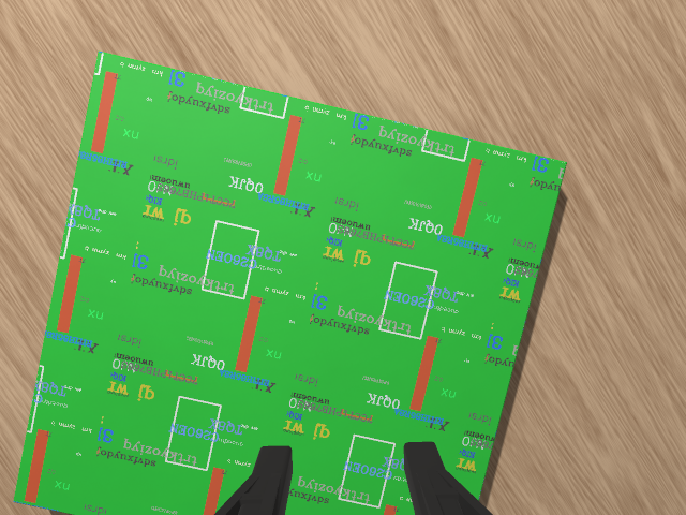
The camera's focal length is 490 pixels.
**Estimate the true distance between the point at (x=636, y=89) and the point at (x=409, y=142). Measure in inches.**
5.3 in

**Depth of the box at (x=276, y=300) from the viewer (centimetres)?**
25.3 cm

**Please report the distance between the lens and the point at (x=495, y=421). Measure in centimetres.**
25.9 cm

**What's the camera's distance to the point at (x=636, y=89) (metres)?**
0.271 m

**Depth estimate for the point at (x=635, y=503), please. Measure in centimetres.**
28.9 cm

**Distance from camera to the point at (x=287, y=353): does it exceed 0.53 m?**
nope

